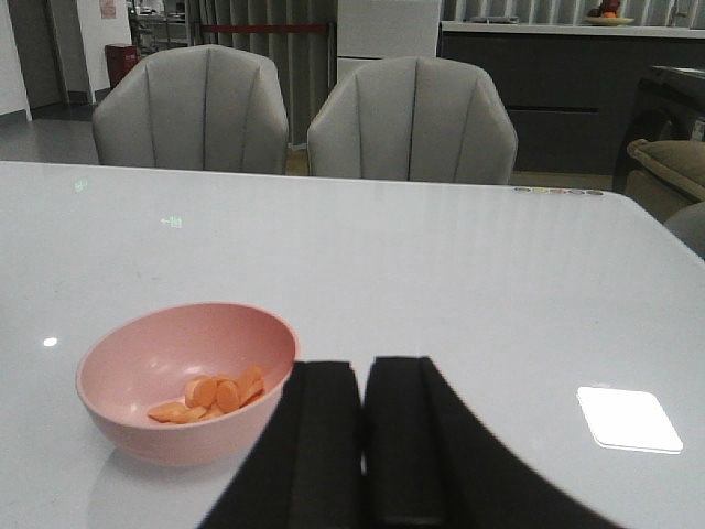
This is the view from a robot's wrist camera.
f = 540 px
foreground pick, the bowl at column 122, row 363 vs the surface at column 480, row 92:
the bowl at column 122, row 363
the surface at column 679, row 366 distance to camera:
450 millimeters
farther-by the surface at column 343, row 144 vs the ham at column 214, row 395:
901 millimeters
